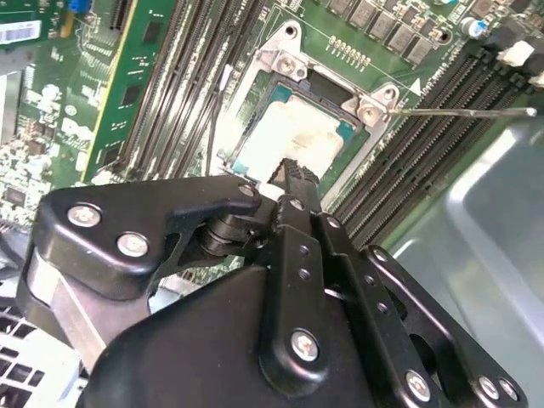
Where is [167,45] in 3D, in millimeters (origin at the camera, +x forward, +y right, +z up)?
(154, -47, 72)

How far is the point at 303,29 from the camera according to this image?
0.494 feet

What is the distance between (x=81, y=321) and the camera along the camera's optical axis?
0.063m

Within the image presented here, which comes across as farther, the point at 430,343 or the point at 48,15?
the point at 48,15

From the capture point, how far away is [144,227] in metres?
0.076

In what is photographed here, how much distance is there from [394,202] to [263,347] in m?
0.154

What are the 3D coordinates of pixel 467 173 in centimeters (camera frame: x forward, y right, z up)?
(18.5, 10.9, 1.6)

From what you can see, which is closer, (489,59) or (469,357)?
(469,357)

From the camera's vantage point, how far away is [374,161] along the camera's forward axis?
184 mm

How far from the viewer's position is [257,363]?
0.062m

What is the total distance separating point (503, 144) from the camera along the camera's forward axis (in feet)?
0.568

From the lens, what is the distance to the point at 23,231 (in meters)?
0.221

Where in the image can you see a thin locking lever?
(462, 110)

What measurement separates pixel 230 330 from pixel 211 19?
136 millimetres

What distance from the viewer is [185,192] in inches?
3.81

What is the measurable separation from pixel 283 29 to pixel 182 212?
0.345ft

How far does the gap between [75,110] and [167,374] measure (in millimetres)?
168

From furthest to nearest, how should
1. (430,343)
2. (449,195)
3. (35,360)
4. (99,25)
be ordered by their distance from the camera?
(35,360), (449,195), (99,25), (430,343)
